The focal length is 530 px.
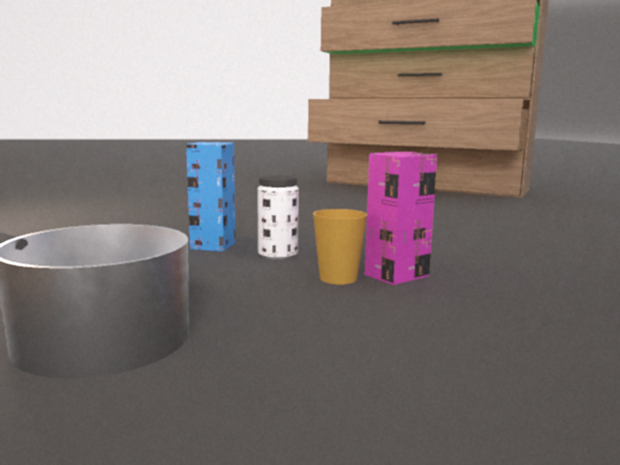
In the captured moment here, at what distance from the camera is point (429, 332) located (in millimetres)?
651

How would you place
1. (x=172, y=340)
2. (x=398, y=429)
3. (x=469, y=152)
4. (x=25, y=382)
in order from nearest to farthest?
(x=398, y=429) < (x=25, y=382) < (x=172, y=340) < (x=469, y=152)

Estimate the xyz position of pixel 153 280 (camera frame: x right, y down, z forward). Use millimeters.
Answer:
(-160, 49, 545)

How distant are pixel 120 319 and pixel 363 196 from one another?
1.264 m

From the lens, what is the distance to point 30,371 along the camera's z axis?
1.757ft

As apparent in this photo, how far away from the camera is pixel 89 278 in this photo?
50.7 centimetres

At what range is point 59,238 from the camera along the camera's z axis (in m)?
0.662

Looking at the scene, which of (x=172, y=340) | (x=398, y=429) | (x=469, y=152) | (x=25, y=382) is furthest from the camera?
(x=469, y=152)

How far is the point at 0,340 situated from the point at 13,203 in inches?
40.29

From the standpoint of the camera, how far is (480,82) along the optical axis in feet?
5.640

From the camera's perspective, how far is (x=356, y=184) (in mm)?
1999

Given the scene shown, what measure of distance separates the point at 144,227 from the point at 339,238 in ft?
0.931

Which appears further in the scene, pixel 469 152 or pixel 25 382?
pixel 469 152

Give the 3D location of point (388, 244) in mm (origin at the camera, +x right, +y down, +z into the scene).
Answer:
(122, 19, 826)

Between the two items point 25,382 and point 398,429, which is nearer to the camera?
point 398,429

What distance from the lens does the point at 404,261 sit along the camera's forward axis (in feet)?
2.735

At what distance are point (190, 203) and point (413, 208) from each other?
0.428m

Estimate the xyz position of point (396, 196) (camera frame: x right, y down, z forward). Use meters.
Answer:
(0.130, -0.055, 0.800)

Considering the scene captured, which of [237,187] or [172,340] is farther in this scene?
[237,187]

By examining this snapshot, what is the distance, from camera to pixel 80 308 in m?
0.512

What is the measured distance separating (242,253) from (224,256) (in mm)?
38

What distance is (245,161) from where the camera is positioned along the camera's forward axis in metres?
2.888

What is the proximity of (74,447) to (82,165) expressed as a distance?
238.4cm
